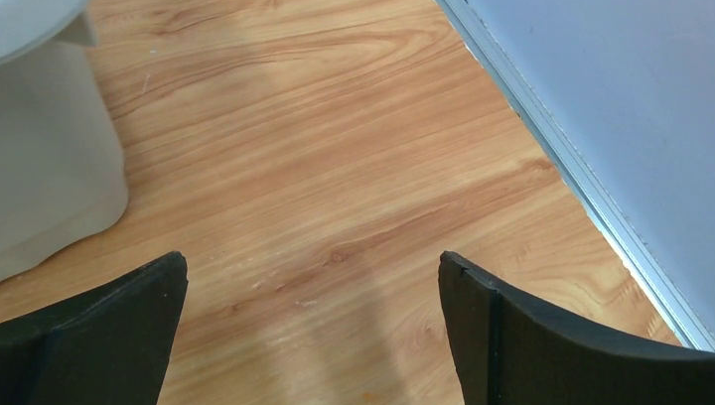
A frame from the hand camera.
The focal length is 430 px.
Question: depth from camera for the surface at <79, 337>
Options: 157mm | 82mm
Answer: 82mm

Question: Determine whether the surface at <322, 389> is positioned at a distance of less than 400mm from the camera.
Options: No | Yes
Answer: Yes

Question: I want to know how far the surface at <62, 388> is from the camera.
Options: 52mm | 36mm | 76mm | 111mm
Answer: 76mm

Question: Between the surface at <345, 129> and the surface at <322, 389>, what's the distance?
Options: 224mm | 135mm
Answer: 135mm

